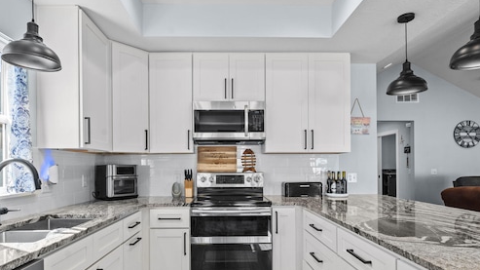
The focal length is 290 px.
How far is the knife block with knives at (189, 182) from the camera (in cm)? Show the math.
Edges: (188, 169), (188, 198)
True size ≈ 32.6 cm
Size in pixels = 198 - 169 = 29 px
Depth = focal length × true size / size in pixels = 290 × 32.6 / 29 = 326.0 cm
